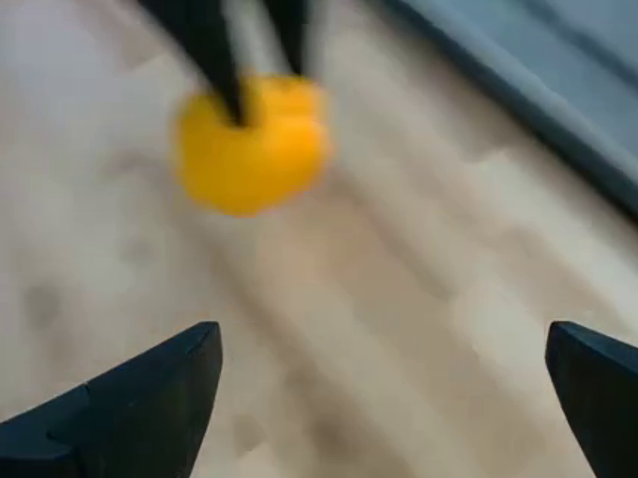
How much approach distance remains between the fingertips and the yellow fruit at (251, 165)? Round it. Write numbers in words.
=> fifteen centimetres
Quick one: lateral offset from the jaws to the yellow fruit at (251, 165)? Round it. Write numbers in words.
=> left: six centimetres
